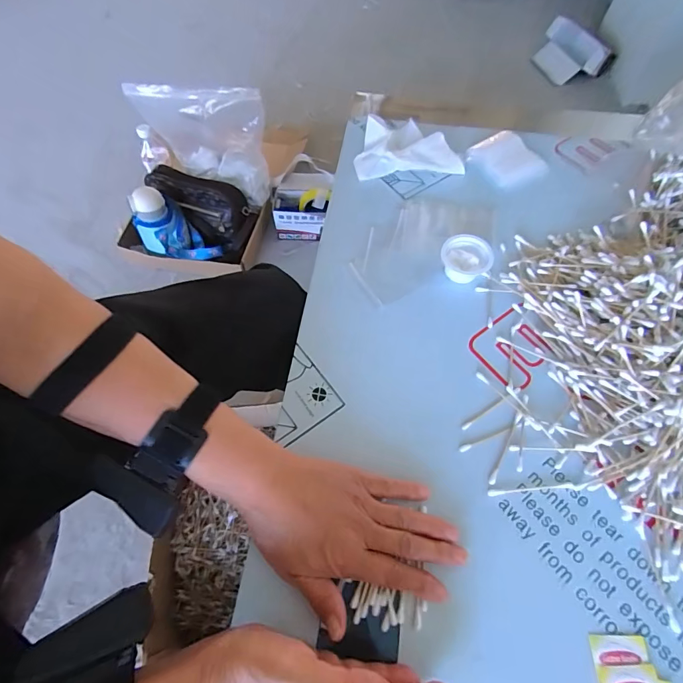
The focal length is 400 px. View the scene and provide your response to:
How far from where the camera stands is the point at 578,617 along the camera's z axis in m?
0.299

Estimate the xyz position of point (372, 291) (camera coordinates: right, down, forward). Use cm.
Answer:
(3.5, -5.5, 43.7)

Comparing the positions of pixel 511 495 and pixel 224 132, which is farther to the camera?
pixel 224 132

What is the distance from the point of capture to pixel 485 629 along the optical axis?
29.8 cm

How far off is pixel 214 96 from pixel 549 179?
65.5 cm

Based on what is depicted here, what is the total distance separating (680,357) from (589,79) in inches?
57.29

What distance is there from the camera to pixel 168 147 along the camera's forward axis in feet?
3.302

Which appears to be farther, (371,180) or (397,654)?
(371,180)

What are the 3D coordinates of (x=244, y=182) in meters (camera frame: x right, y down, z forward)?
(-0.238, -0.391, 0.974)

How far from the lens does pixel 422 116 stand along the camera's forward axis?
1.913 ft

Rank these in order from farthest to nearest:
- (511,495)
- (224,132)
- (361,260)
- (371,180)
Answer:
(224,132) → (371,180) → (361,260) → (511,495)

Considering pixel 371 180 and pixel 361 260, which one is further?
pixel 371 180

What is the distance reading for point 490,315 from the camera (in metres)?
0.422

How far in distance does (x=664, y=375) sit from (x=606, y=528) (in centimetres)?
13.7

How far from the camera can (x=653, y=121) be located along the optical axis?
42.2 centimetres

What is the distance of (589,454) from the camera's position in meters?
0.350

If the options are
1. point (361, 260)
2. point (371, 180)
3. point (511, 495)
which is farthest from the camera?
point (371, 180)

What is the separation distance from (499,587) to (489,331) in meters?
0.230

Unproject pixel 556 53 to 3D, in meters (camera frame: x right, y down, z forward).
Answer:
(0.736, -0.989, 1.364)

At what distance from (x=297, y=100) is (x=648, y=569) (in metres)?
1.567

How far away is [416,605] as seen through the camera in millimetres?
303

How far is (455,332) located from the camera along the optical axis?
0.414 metres

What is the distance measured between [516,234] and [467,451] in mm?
266
